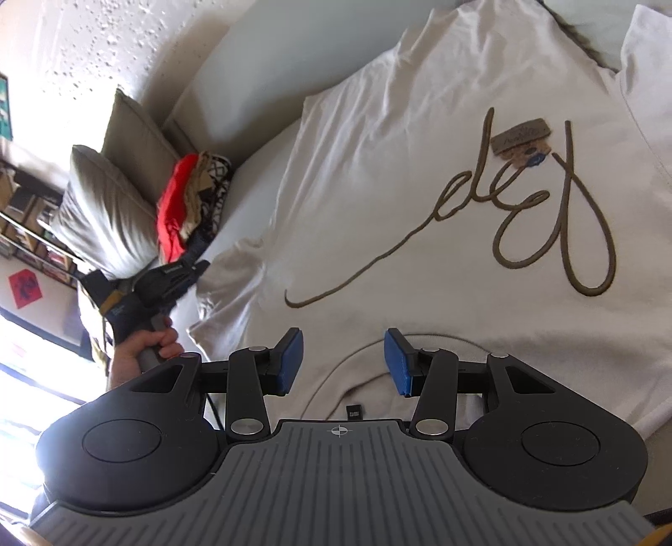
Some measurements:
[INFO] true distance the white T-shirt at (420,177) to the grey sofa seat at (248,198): 0.381 meters.
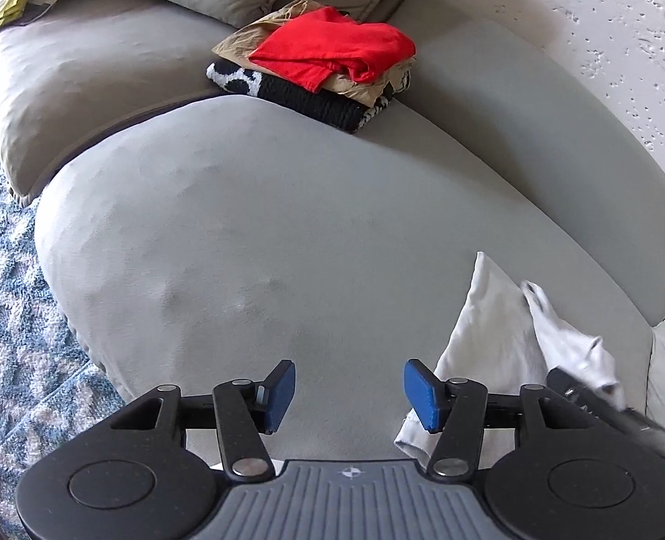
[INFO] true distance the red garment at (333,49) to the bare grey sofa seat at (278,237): 0.302 meters.
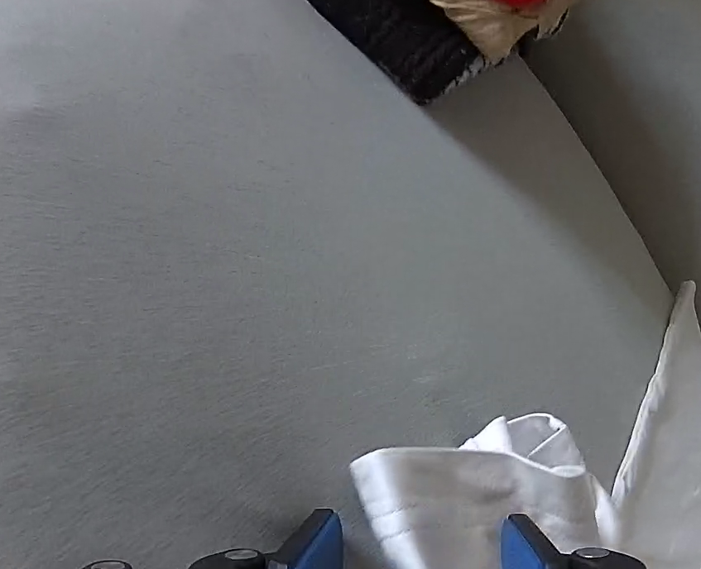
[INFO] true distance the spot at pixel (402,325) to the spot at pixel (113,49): 0.151 meters.
